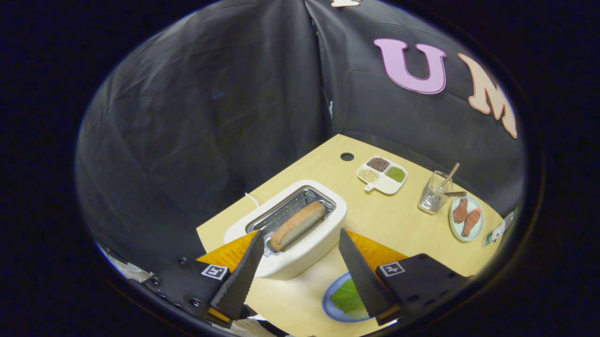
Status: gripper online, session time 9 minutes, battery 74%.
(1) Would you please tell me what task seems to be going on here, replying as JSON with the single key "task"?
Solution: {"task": "reaching toward the bread-like item on the white toaster, possibly to pick it up"}
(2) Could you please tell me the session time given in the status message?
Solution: The session time is 9 minutes.
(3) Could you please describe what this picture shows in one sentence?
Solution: A fisheye view from a gripper shows a light wooden table with a white toaster holding a piece of bread or a bun, along with dishes of food and a clear container, in front of dark fabric with large letters on it.
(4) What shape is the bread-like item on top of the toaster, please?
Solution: Long with rounded ends
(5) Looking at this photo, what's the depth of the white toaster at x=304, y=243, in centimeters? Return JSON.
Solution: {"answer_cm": 19.2}
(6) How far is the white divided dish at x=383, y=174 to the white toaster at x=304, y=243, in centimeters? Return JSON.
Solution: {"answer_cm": 38.5}
